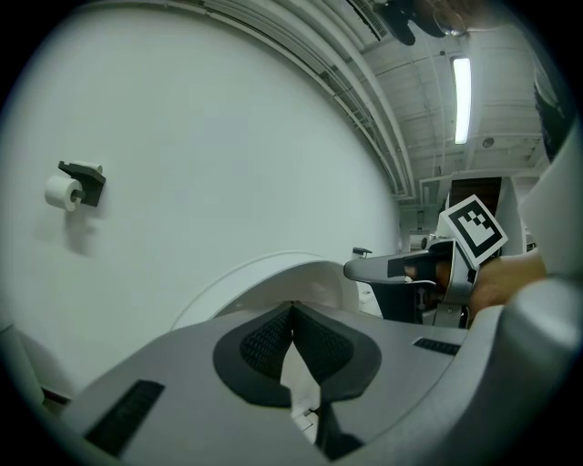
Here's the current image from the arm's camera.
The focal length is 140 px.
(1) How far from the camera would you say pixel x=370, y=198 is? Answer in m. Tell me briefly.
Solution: The camera is separated from pixel x=370, y=198 by 1.524 m.
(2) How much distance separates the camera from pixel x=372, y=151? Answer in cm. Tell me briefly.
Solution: From the viewpoint of this photo, pixel x=372, y=151 is 176.3 cm away.
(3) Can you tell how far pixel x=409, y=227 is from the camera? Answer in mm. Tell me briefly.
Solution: Pixel x=409, y=227 has a depth from the camera of 3287 mm.
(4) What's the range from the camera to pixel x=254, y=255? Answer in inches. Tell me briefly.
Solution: Pixel x=254, y=255 sits 22.7 in from the camera.
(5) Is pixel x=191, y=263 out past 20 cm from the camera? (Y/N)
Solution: Y
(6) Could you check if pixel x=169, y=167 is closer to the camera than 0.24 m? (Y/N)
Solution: N
